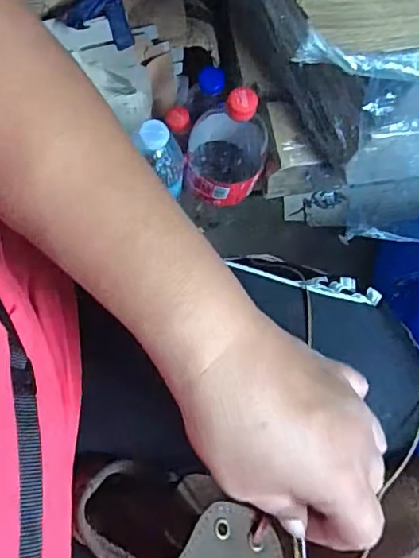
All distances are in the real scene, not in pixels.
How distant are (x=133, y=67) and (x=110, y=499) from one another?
1.513 feet

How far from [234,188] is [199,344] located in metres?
0.438

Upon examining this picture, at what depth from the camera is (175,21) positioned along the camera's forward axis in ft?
1.914

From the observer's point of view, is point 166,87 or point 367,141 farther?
point 166,87

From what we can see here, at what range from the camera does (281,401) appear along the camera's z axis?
0.230 metres

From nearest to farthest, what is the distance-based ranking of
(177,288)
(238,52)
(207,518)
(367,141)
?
(177,288), (207,518), (367,141), (238,52)

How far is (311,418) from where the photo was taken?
0.233 m

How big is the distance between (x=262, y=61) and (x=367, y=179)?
18.1 centimetres

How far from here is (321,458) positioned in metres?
0.229

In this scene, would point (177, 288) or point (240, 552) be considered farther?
point (240, 552)

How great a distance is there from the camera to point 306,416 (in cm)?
23.2

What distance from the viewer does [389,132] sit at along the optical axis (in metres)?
0.504

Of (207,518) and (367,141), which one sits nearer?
(207,518)

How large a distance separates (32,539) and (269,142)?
0.513 m

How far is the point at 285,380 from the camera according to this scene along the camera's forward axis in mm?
235

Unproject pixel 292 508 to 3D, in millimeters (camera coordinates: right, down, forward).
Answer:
(39, 108, 263)

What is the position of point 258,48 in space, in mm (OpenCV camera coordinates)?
(56, -267, 591)

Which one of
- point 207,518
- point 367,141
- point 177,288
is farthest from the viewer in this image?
point 367,141

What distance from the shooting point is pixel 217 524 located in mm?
277

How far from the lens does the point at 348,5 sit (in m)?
0.371

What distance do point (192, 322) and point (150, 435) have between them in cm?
12.7

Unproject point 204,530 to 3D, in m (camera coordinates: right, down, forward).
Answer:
(-0.003, 0.124, 0.274)

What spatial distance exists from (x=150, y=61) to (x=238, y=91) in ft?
0.510
